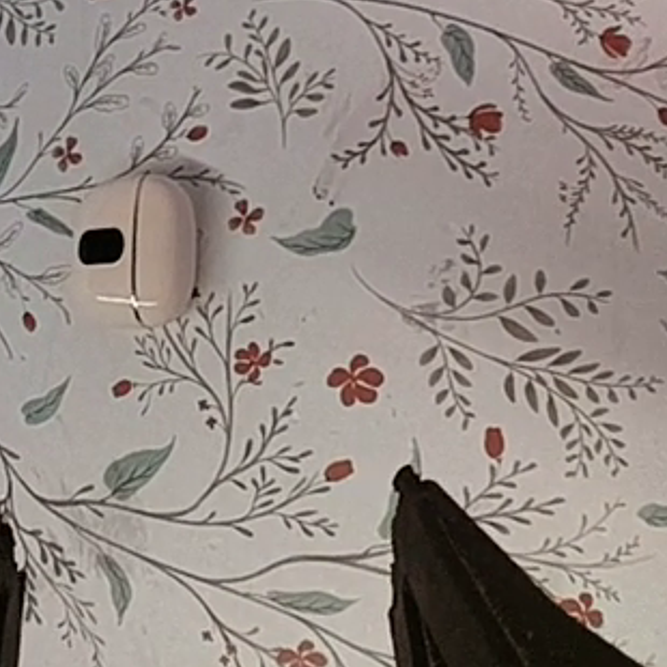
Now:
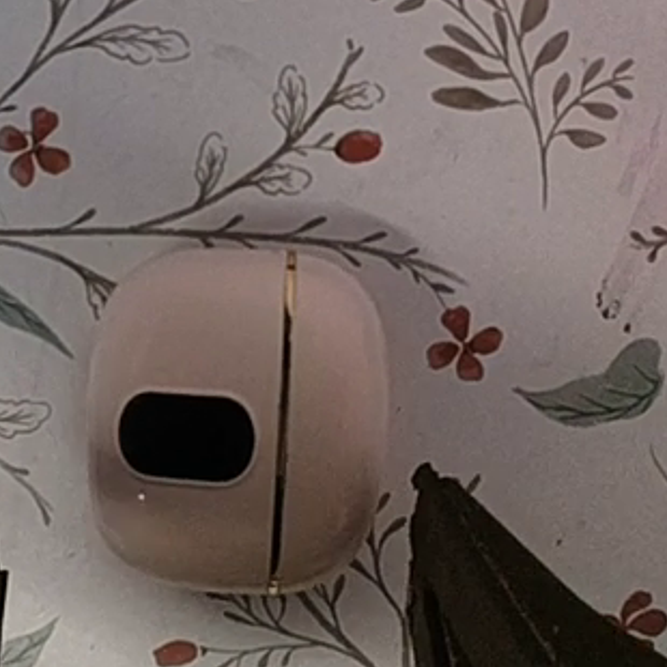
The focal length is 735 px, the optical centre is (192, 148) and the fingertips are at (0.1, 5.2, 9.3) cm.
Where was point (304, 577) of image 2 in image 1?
[162, 322]
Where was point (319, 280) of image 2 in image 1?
[155, 182]
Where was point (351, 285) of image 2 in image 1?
[174, 186]
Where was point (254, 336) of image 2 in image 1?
[125, 203]
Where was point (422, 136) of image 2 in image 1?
[225, 124]
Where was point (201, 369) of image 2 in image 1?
[106, 218]
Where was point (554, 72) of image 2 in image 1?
[291, 83]
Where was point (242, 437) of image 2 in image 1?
[120, 243]
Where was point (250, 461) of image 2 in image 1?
[123, 252]
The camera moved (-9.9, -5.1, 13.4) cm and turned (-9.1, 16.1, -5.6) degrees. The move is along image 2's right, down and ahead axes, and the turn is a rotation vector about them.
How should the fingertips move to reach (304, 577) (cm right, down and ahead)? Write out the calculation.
Match in image 1: (162, 322)
Lens distortion: too large to triangulate
Depth by eye ≈ 9.5 cm
Right of the camera ≈ 1.6 cm
Down from the camera ≈ 6.3 cm
From the fingertips = (right, down, depth) - fingertips = (1.6, 6.3, 9.5) - (0.1, 5.2, 9.3) = (1.5, 1.1, 0.2) cm
Would closing now pinch that exact spot? maybe
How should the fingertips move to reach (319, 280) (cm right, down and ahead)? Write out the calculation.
Match in image 1: (155, 182)
Lens distortion: small
With the camera's turn undone = (155, 182) rotated by (9.1, -16.1, 5.6) degrees = (-59, 48)
Shift in x = -59 - 319 = -378 px
Pixels from centre = -59 - 192 = -251 px
Depth = (focal length · move right - pixels from centre · move ahead) / shift = (735 · (-9.9) - (-251) · 13.4) / (-378) = (-7276.5 - (-3363.4)) / (-378) = -3913.1 / (-378) = 10.4 cm
Right of the camera = (x - centre x) · depth / focal length = (319 - 192) · 10.4 / 735 = 1.8 cm
Down from the camera = (y - centre y) · depth / focal length = (280 - 148) · 10.4 / 735 = 1.9 cm
From the fingertips = (right, down, depth) - fingertips = (1.8, 1.9, 10.4) - (0.1, 5.2, 9.3) = (1.7, -3.3, 1.1) cm
Would closing now pinch that exact spot? no
